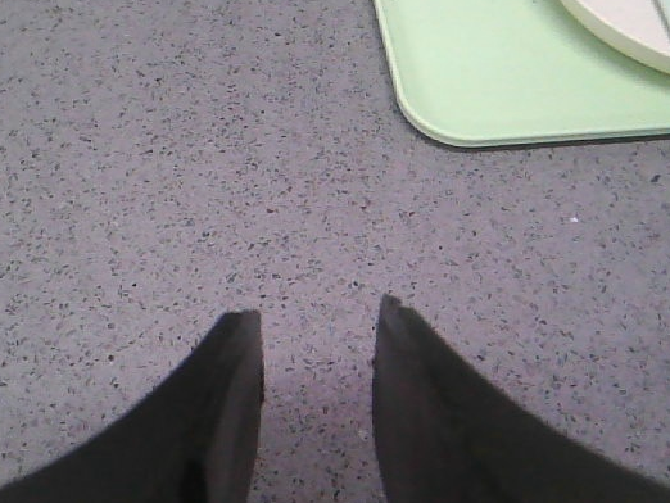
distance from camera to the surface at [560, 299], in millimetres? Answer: 283 millimetres
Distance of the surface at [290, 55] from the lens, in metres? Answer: 0.341 metres
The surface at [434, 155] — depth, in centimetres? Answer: 31.5 centimetres
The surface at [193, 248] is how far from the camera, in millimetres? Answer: 281 millimetres
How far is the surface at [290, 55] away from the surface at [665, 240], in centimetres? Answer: 21.0 centimetres
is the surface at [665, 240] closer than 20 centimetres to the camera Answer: No
